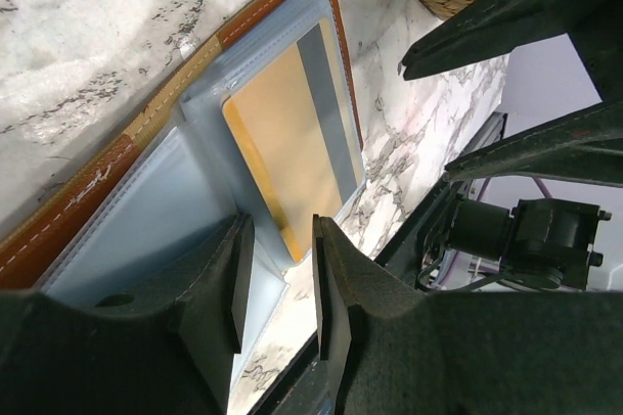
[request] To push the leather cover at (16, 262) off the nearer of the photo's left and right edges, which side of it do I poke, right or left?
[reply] right
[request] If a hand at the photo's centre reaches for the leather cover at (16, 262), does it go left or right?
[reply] left
